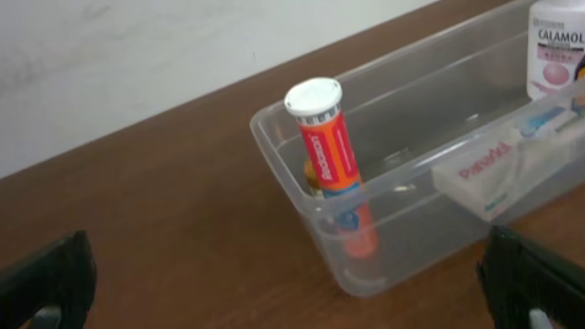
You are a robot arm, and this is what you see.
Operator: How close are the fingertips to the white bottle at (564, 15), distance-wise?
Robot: About 33.8 cm
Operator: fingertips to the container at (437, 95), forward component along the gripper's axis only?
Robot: About 26.0 cm
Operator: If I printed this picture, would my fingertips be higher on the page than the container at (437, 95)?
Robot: No
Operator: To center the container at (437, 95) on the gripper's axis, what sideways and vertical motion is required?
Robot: 13.2 cm to the right; 7.8 cm down
